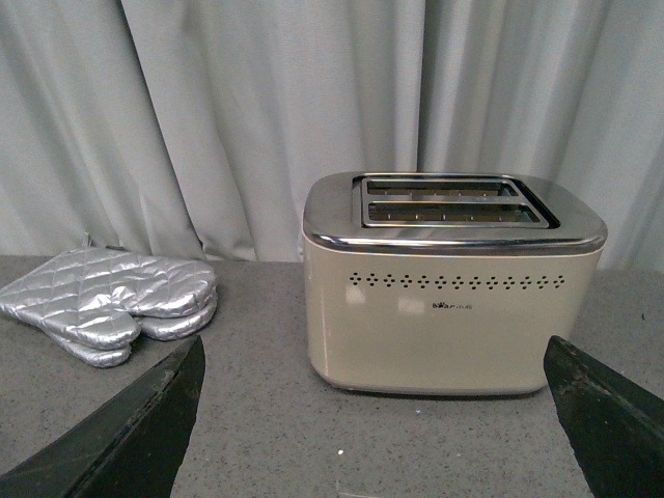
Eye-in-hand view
left/right shift for the toaster - Right by 7.8 centimeters.
fingertips to the toaster along approach axis - 19.2 centimeters.
